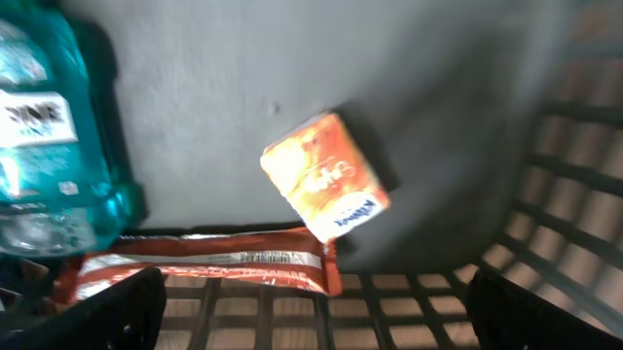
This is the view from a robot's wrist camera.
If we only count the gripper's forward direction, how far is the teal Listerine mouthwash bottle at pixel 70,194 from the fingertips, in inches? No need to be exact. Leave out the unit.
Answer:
3
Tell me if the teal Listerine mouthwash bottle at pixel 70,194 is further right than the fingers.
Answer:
No
